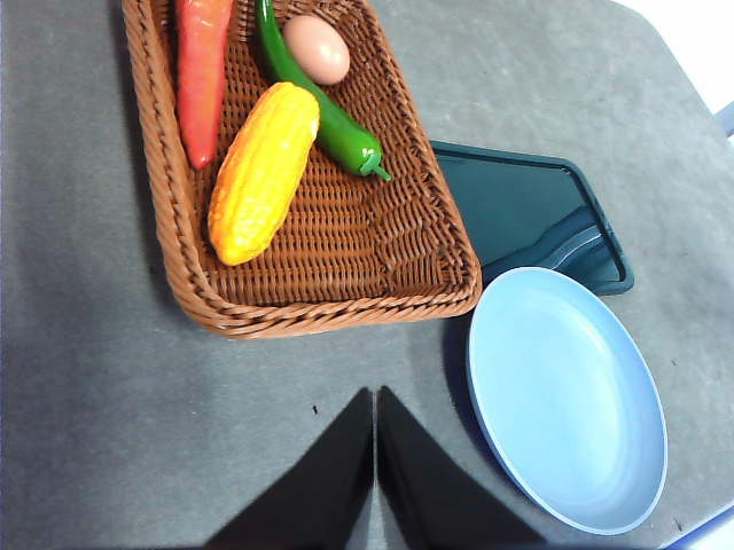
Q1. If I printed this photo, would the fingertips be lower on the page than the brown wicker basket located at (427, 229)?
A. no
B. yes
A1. B

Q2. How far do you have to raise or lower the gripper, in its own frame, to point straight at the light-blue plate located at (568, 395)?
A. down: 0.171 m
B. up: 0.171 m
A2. A

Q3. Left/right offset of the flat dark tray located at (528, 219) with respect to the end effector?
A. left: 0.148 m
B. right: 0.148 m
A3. B

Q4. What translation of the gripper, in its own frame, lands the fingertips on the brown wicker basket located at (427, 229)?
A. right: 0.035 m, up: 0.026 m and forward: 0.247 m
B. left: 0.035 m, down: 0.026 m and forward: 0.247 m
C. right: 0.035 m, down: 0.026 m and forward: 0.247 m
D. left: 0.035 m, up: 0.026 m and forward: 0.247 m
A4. C

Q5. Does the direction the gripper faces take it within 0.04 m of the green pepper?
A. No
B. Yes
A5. A

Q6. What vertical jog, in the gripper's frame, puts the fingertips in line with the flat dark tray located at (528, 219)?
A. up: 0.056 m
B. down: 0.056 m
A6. B

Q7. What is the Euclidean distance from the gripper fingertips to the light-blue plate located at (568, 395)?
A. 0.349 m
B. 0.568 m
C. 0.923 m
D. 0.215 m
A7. A

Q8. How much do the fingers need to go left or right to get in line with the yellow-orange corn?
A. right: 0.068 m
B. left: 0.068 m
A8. B

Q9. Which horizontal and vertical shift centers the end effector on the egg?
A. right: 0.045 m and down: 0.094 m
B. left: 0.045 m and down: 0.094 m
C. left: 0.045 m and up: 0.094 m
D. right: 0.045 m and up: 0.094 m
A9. C

